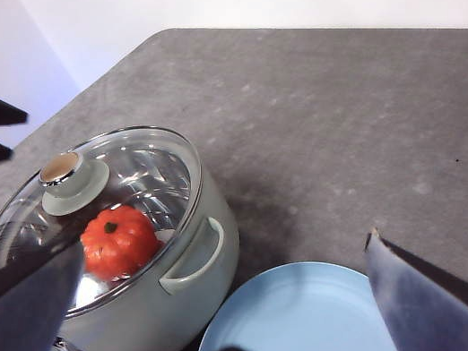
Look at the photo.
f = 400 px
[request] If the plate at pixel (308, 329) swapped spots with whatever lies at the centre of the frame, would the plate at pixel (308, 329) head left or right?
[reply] left
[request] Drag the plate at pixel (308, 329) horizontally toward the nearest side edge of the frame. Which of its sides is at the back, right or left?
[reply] left
